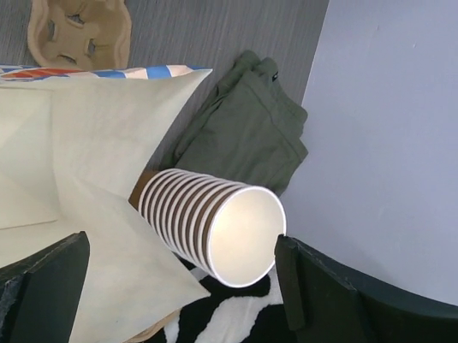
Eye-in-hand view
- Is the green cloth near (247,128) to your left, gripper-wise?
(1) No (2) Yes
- 1
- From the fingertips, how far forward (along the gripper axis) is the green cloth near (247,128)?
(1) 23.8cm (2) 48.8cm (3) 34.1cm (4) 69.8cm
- 3
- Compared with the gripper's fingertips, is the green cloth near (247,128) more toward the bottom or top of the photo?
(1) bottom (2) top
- 2
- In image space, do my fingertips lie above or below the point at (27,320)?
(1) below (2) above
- 2
